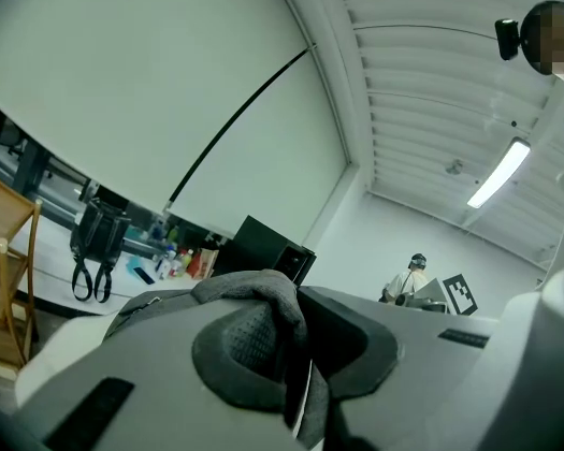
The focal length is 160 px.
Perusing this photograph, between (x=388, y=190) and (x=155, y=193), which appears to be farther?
(x=388, y=190)

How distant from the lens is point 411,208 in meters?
2.595

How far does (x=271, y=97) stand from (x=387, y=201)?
288.6 centimetres

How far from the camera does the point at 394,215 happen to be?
2.701m

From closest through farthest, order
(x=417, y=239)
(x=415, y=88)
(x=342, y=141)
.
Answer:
(x=415, y=88), (x=342, y=141), (x=417, y=239)

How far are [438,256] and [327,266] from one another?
82.09 inches

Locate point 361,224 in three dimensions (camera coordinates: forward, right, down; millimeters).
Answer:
(2906, 1514, 11)

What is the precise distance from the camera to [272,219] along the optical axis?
160.4 cm

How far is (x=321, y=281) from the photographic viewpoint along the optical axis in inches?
113.59

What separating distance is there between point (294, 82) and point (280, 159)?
27.01 inches

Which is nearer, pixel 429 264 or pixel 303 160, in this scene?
pixel 303 160

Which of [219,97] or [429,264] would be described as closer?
[219,97]

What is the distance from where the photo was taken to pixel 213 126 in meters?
0.829

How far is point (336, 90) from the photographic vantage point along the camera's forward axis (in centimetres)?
131.1

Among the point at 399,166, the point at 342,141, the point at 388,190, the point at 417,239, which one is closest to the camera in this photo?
the point at 342,141

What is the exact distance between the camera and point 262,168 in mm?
1242

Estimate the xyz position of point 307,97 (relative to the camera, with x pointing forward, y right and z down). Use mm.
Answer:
(1217, 229, -1181)

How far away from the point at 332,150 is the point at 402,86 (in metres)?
1.110

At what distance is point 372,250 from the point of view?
106.92 inches

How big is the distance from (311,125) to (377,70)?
94.0cm

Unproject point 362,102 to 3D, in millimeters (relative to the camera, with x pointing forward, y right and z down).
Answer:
(1441, 932, -1415)

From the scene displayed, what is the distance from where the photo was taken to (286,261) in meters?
1.147

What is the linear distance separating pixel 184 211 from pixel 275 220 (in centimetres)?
89.4
